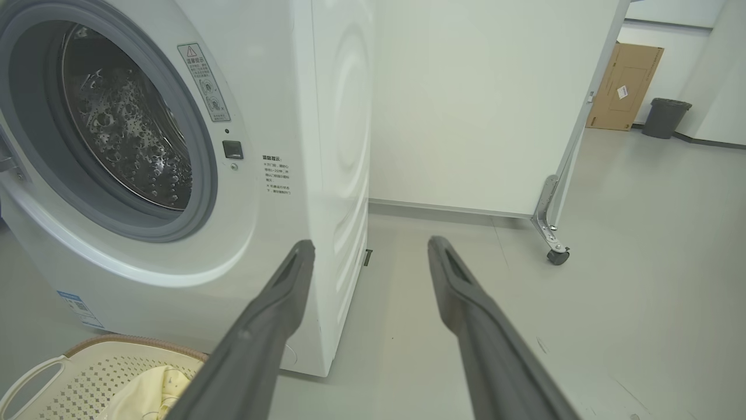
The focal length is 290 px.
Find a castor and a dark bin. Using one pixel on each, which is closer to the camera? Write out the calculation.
Castor: at (557, 256), depth ≈ 85.6 cm
Dark bin: at (665, 116), depth ≈ 229.0 cm
Comparison: 85.6 < 229.0
Closer to the camera: castor
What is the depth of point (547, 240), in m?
0.887
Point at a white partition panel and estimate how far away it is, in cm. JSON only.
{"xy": [478, 105], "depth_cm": 83.3}
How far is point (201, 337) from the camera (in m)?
0.519
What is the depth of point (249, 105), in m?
0.282
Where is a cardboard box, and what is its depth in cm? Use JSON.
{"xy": [624, 88], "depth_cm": 228.0}
